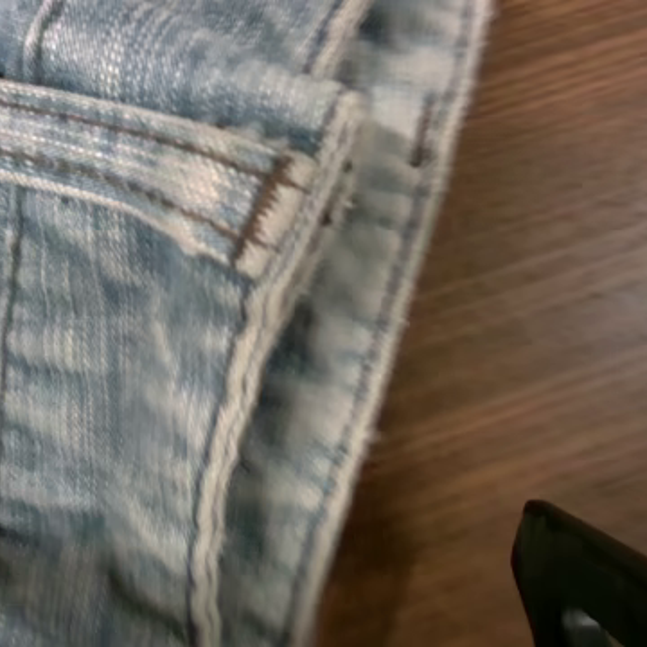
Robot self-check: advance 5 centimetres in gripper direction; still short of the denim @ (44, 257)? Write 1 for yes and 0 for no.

0

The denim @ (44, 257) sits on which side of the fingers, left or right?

left

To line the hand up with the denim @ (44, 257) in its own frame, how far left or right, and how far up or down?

3.5 centimetres to the left, 3.6 centimetres up

